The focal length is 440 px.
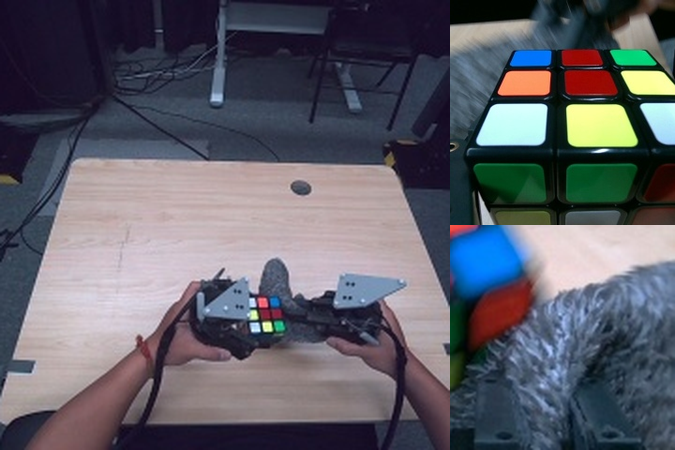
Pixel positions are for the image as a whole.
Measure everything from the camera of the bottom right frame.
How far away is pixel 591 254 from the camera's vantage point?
40.6 cm

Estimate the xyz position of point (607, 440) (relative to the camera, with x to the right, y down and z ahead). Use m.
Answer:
(0.007, 0.017, 0.074)

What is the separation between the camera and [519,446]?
73 mm

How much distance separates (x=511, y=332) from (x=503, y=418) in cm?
2.2

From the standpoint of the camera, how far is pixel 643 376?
0.10 meters

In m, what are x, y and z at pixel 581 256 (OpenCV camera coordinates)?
(0.015, -0.071, 0.400)

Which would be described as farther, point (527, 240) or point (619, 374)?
point (527, 240)

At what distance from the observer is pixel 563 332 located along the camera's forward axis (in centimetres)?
9.4

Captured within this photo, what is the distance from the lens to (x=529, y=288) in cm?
10.9

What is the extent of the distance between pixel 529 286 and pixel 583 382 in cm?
2.9

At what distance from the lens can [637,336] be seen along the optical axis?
0.332 feet

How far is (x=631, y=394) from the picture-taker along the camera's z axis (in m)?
0.10

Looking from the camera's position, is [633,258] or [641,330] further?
[633,258]

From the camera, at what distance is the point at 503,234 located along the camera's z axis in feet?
0.35

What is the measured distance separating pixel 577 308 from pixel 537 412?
0.082 ft

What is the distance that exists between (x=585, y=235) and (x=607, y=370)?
343 millimetres

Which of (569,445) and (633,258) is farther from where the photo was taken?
(633,258)
